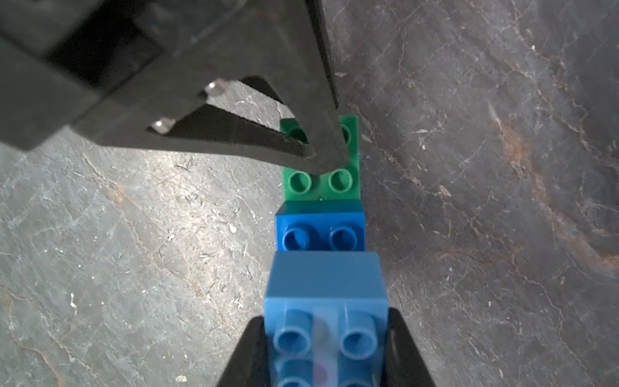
How far into the scene is the dark blue brick at column 320, row 232, counting from the camera? Report lengths in centimeters. 11.5
Could you check if the spot at pixel column 470, row 59 is closer to the camera than 20 cm? True or false? True
What distance separates the spot at pixel column 467, row 171 from the camera? Report lengths in centimeters. 16.2
How far is the spot at pixel column 425, row 165 from me, looking through this camera? Report lengths in centimeters. 16.4
Find the distance between the spot at pixel column 231, row 351 and the camera. Report lengths in centimeters. 19.2
What is the distance between the camera and the spot at pixel column 50, row 253? Report lengths in centimeters. 19.2
Find the distance between the spot at pixel column 484, row 73 and the camera. Report lengths in centimeters. 15.3
Give me the depth of the spot at pixel column 488, row 118. Report lengths in centimeters. 15.6
